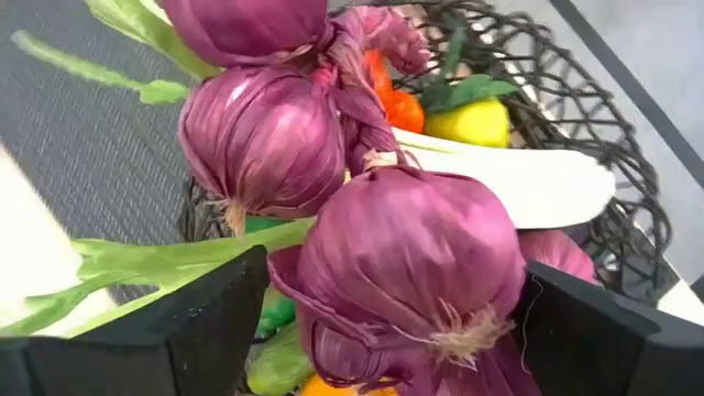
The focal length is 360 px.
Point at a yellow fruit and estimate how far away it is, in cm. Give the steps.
Location: (475, 125)
Edges: (426, 122), (509, 122)
Size in pixels = 509 - 426 = 83 px
Real size ≈ 6.4 cm
Depth = focal length * real size / size in pixels = 360 * 6.4 / 83 = 27.8 cm
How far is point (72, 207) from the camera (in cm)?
31.1
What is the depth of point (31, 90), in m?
0.32
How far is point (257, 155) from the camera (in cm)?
9.6
